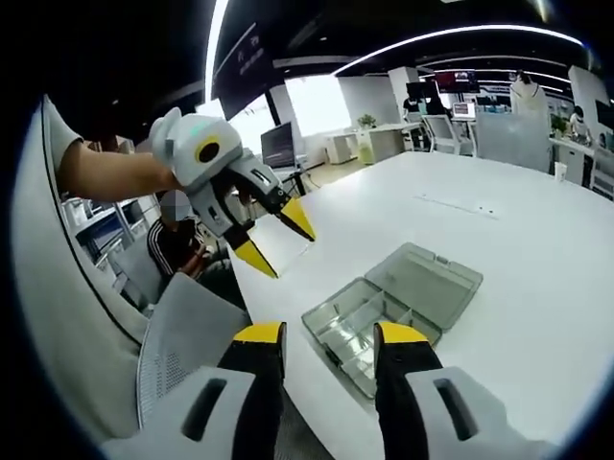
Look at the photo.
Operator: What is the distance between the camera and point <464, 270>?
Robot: 25.8 centimeters
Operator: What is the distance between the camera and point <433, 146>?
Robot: 213.2 centimeters
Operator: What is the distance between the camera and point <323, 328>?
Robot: 29.8 centimeters
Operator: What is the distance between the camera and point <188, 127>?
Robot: 13.0 centimeters
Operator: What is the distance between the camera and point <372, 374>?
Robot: 21.1 centimeters
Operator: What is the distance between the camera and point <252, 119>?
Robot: 358.8 centimeters
